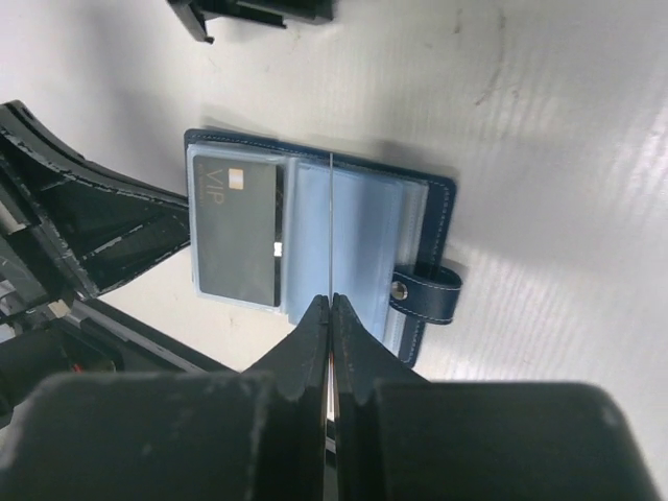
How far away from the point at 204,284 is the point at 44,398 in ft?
0.77

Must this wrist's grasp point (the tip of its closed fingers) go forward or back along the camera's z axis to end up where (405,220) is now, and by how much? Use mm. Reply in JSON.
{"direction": "forward", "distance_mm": 46}

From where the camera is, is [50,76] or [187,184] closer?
[187,184]

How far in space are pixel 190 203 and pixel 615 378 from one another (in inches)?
9.21

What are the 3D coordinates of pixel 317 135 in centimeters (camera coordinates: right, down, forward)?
(-0.6, -5.7, 21.2)

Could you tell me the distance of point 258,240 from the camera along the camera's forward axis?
241 millimetres

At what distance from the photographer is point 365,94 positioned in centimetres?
19.0

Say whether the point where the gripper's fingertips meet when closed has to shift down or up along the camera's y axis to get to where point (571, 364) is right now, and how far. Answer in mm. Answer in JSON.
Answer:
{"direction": "down", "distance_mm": 37}

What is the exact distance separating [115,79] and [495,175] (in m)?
0.25

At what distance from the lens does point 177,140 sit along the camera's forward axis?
0.860ft

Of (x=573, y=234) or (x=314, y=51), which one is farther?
(x=314, y=51)

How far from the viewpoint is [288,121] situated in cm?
22.0

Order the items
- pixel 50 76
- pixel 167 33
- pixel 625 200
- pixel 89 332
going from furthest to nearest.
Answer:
pixel 89 332 → pixel 50 76 → pixel 167 33 → pixel 625 200

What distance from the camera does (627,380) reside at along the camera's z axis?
0.557ft

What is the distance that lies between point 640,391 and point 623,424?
0.18 m

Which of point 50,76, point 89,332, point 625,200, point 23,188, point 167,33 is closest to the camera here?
point 625,200

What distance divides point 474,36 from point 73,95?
0.28m

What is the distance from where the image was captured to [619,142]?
0.15 metres

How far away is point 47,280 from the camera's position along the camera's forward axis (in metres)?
0.20

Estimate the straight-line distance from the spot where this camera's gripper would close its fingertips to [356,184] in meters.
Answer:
0.07

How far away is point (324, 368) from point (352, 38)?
0.512ft

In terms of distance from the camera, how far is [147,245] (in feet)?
0.79

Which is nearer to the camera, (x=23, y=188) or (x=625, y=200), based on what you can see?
(x=625, y=200)

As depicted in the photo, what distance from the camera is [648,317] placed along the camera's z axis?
0.16 metres

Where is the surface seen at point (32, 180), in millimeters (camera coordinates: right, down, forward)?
(-141, -30, 193)

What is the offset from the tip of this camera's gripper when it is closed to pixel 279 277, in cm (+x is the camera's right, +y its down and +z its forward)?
(-2.9, 0.2, 9.6)

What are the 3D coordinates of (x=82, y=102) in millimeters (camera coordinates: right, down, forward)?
(-179, -102, 295)
